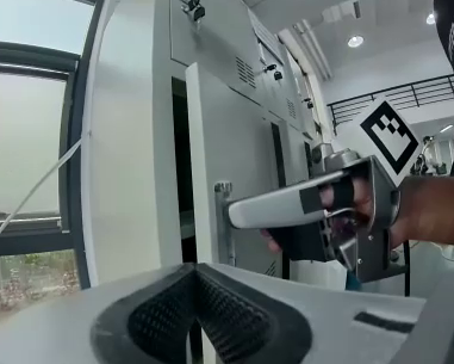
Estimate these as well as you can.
Q: Quick one: depth of the handle @ (222, 191) (cm)?
A: 20.8 centimetres
Q: The handle @ (222, 191) to pixel (330, 75), how far (cm)?
A: 817.0 centimetres
Q: Pixel (259, 219) — depth (cm)?
A: 16.2 centimetres
Q: Which lies at a shorter distance from the camera: pixel (324, 159) or pixel (58, 125)?
A: Pixel (324, 159)
Q: Tell me which of pixel (330, 75) and pixel (297, 55) sits nearer to the lens.
A: Pixel (297, 55)
Q: Work out how far pixel (280, 274) is from the camera's viewpoint. (Unit: cm)
A: 40.6 centimetres
